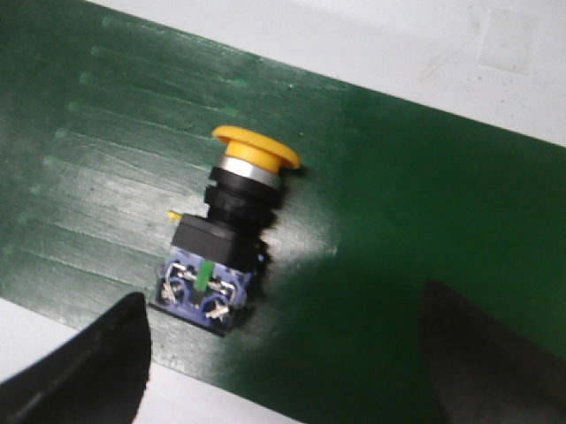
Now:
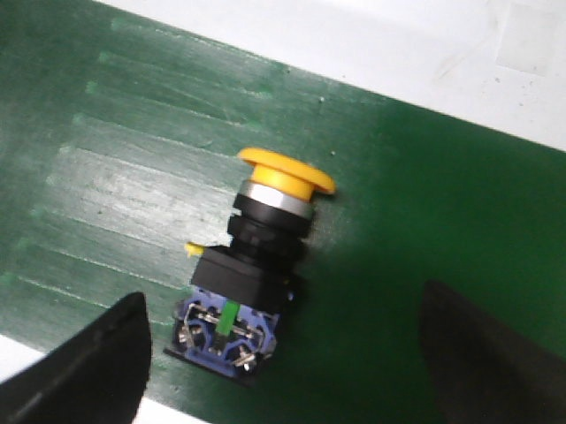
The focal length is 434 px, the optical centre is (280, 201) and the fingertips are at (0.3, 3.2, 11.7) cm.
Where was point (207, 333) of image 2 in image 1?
[186, 289]
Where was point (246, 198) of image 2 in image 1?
[220, 170]
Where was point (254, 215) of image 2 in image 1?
[227, 185]
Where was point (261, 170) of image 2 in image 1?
[234, 145]
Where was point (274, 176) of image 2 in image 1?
[245, 150]
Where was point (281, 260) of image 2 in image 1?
[251, 224]
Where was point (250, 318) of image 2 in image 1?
[224, 275]
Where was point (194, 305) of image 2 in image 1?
[174, 264]
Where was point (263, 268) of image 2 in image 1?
[236, 232]
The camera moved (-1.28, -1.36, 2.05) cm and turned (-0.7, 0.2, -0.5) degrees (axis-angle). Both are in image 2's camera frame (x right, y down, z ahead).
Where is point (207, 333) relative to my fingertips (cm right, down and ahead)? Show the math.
Same point in image 1: (186, 289)
Lens distortion: small
With the camera's turn undone = (186, 289) rotated by (0.7, -0.2, 0.5) degrees = (184, 283)
Parallax in y = 283 - 333 = -50 px
Pixels from centre = 283 - 201 = 82 px
Depth = (focal length * move down - pixels from centre * move ahead) / parallax = (434 * (-1.36) - 82 * 2.05) / (-50) = (-590.24 - 168.1) / (-50) = -758.34 / (-50) = 15.2 cm
Right of the camera = (x - centre x) * depth / focal length = (207 - 280) * 15.2 / 434 = -2.6 cm
Down from the camera = (y - centre y) * depth / focal length = (333 - 201) * 15.2 / 434 = 4.6 cm
From the fingertips = (right, down, depth) - fingertips = (-2.6, 4.6, 15.2) - (0.3, 3.2, 11.7) = (-2.9, 1.4, 3.5) cm
Between the fingers? no
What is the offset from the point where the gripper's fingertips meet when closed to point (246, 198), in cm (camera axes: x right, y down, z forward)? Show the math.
Same point in image 1: (220, 170)
Lens distortion: small
With the camera's turn undone = (220, 170) rotated by (0.7, -0.2, 0.5) degrees = (219, 164)
Parallax in y = 164 - 198 = -34 px
Pixels from centre = 164 - 201 = -37 px
Depth = (focal length * move down - pixels from centre * move ahead) / parallax = (434 * (-1.36) - (-37) * 2.05) / (-34) = (-590.24 - (-75.85)) / (-34) = -514.39 / (-34) = 15.1 cm
Right of the camera = (x - centre x) * depth / focal length = (246 - 280) * 15.1 / 434 = -1.2 cm
Down from the camera = (y - centre y) * depth / focal length = (198 - 201) * 15.1 / 434 = -0.1 cm
From the fingertips = (right, down, depth) - fingertips = (-1.2, -0.1, 15.1) - (0.3, 3.2, 11.7) = (-1.5, -3.3, 3.4) cm
Between the fingers? no
